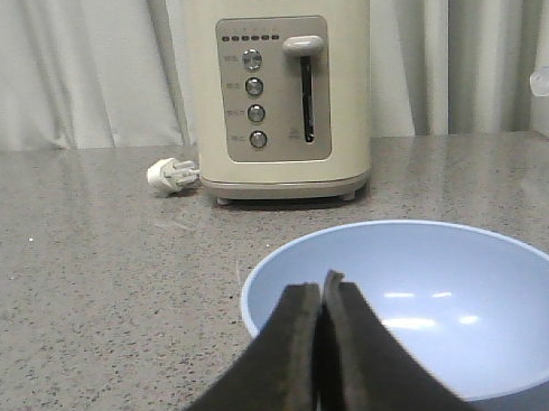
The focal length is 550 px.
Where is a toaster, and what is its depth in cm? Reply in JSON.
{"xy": [277, 44], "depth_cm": 40.8}
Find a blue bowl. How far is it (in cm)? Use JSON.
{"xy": [495, 318], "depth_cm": 25.6}
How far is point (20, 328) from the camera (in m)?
0.31
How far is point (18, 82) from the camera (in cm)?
68.1
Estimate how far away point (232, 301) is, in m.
0.32
